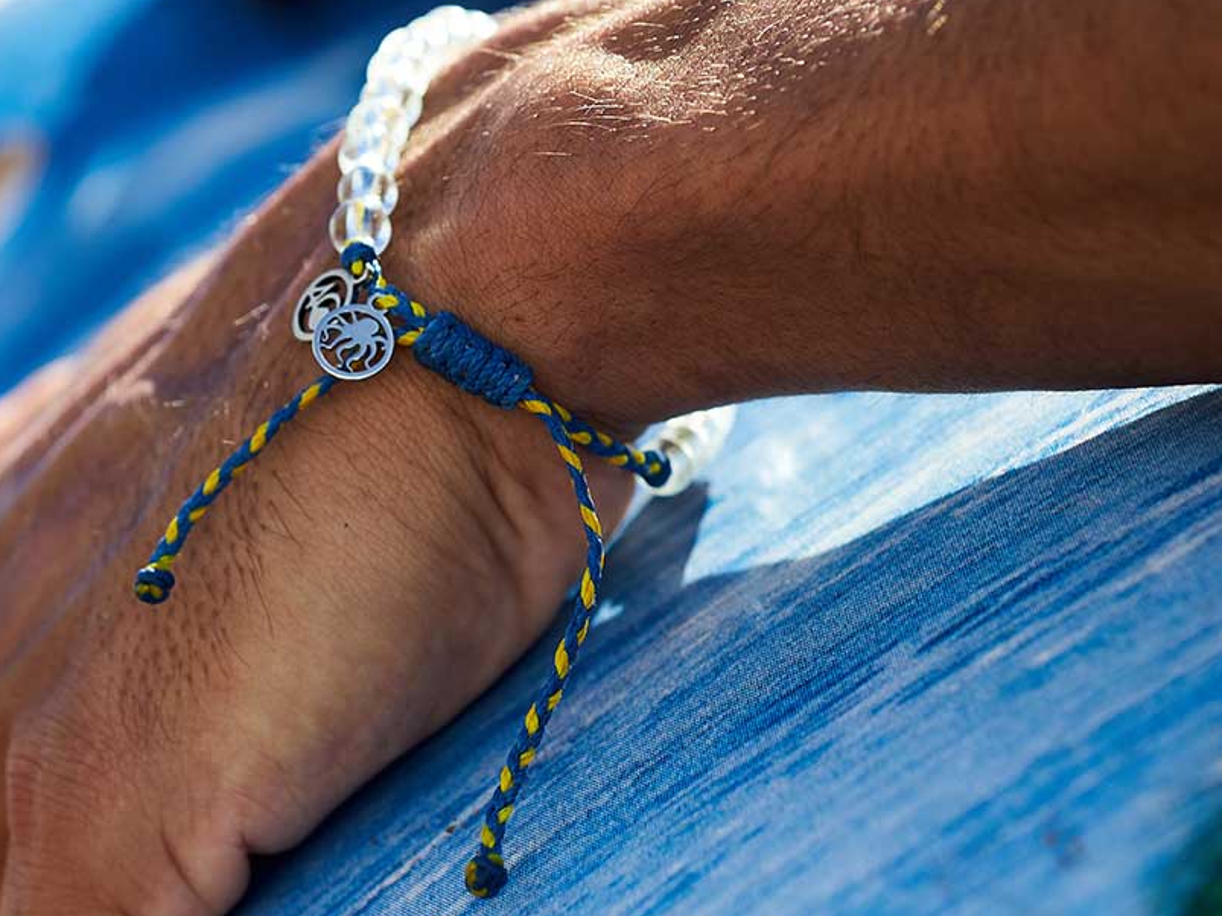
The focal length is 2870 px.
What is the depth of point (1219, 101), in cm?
28.4
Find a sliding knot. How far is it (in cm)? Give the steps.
Pixel: (472, 361)
Edge pixels: (423, 330), (524, 393)
Size in the image = √((524 - 423)² + (393 - 330)²) = 119 px
True size ≈ 1.4 cm
Depth = focal length × true size / size in the image = 2870 × 1.4 / 119 = 33.8 cm
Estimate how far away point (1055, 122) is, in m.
0.294
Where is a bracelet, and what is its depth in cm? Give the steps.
Pixel: (445, 347)
Edge pixels: (378, 49), (505, 877)
Size in the image = √((505 - 378)² + (877 - 49)²) = 838 px
True size ≈ 10.4 cm
Depth = focal length × true size / size in the image = 2870 × 10.4 / 838 = 35.6 cm
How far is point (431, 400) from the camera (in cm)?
35.5
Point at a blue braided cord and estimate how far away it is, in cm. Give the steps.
Pixel: (556, 682)
Edge pixels: (492, 896), (551, 403)
Size in the image = √((551 - 492)² + (896 - 403)²) = 497 px
True size ≈ 5.8 cm
Depth = focal length × true size / size in the image = 2870 × 5.8 / 497 = 33.5 cm
